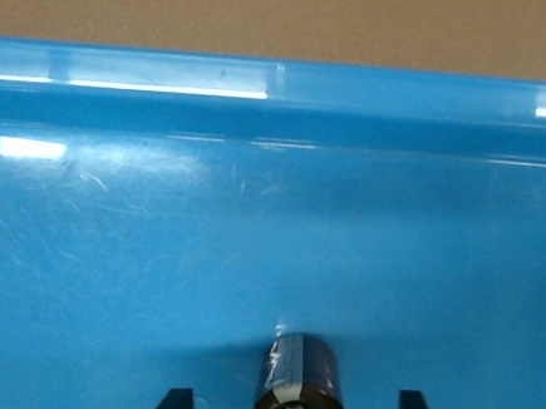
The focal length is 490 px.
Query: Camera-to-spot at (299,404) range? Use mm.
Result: 142 millimeters
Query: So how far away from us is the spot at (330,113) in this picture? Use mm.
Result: 148 millimeters
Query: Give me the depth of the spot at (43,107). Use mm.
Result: 165 millimeters
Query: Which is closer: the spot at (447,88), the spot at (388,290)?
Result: the spot at (447,88)
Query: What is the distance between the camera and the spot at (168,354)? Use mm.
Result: 188 millimeters
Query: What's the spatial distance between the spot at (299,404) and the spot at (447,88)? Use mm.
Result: 103 millimeters
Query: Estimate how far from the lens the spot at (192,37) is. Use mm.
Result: 176 millimeters
